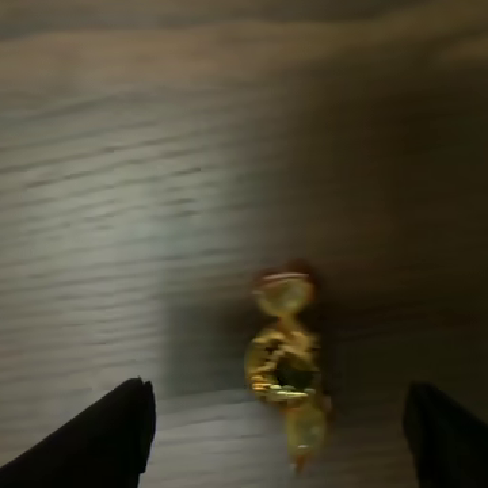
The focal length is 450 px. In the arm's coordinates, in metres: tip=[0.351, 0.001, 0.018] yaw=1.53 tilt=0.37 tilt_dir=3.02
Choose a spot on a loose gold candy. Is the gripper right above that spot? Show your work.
Loose gold candy: at (288, 369)
Going straight down, the gripper lands at: (285, 361)
Gap right in the image ~ 0.000 m
Gap up in the image ~ -0.002 m
Image right, in the arm's axes = (cos(yaw), sin(yaw)) = (cos(1.53), sin(1.53)) = (0.041, 0.999)
Image up, in the arm's axes = (-sin(yaw), cos(yaw)) = (-0.999, 0.041)
Move = gap right * image right + gap up * image up = 0.000 * (0.041, 0.999) + (-0.002) * (-0.999, 0.041) = (0.002, 0.000) m
New position = tip + move = (0.351, 0.001) + (0.002, 0.000) = (0.353, 0.001) m
Distance to move = sqrt(0.002**2 + 0.000**2) = 0.002 m
Lined up (within 0.02 m)? 0.002 < 0.02, so yes
